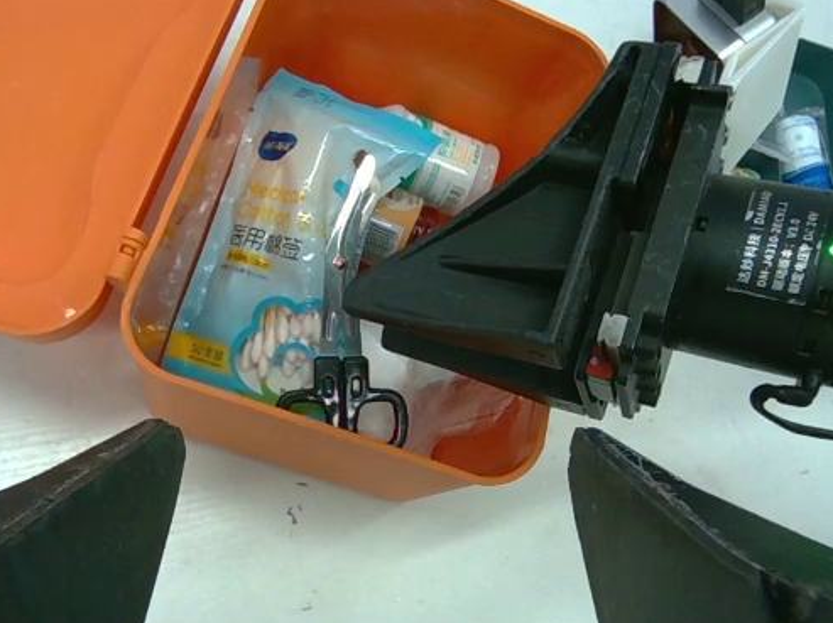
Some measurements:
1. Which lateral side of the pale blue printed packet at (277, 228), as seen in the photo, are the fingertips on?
right
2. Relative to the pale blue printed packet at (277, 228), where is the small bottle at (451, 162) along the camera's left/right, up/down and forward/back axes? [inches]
3.4 right, then 1.7 up, then 1.8 forward
